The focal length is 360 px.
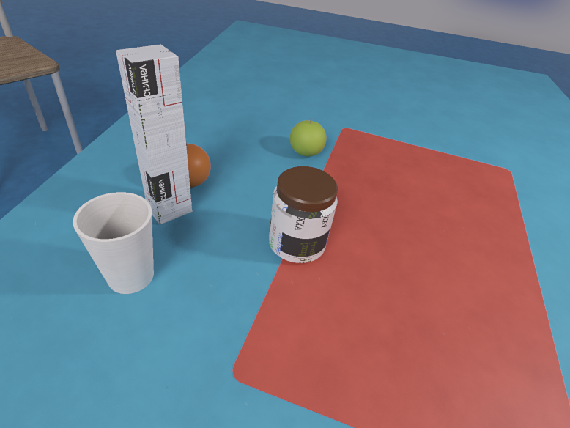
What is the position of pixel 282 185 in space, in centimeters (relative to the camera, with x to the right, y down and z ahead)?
(-0.3, -3.1, 39.5)

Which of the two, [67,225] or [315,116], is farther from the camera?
[315,116]

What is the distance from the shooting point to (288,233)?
1.347ft

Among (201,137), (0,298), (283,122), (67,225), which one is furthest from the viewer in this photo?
(283,122)

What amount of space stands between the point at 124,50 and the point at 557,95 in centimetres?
109.3

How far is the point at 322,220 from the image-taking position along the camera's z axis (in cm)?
39.9

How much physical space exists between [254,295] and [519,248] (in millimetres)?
379

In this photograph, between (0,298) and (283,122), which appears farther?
(283,122)

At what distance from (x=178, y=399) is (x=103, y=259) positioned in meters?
0.144

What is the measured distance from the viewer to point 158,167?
41.7cm

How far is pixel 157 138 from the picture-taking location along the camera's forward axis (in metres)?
0.394

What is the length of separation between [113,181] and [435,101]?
2.371ft

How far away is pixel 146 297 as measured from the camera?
1.279 feet

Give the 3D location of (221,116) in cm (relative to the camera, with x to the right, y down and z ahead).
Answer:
(-12.1, -18.8, 69.8)

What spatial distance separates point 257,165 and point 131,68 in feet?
0.912

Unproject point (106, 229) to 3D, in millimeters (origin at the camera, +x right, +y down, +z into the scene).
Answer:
(-187, 17, 383)

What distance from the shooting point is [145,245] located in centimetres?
35.7

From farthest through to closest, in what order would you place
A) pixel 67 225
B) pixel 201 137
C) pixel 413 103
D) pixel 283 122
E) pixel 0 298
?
pixel 413 103 → pixel 283 122 → pixel 201 137 → pixel 67 225 → pixel 0 298

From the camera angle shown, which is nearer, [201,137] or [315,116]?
[201,137]

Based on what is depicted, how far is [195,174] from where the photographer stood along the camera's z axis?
0.499m

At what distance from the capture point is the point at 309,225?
39.7 centimetres

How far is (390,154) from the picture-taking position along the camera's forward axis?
658 mm

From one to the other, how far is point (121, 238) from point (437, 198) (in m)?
0.461
